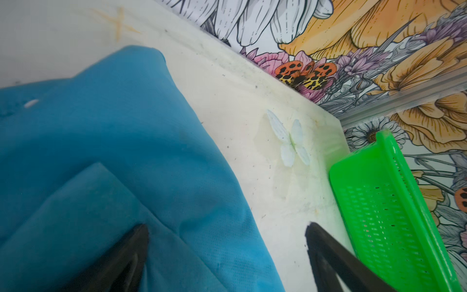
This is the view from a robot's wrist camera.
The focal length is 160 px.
Input: Question for the scene: gripper goes 200 mm ahead in its facing direction — is the bright green perforated plastic tray at (396, 240) still beyond it?
[A] Yes [B] No
Output: B
Input: Determine the vertical component, in the gripper camera image, of the bright green perforated plastic tray at (396, 240)'s offset from the gripper's pointing line.
[A] down 135 mm [B] up 135 mm
Output: A
Input: Does the end effector need a leftward or rightward shift to align with the bright green perforated plastic tray at (396, 240)?
[A] right [B] left
Output: A
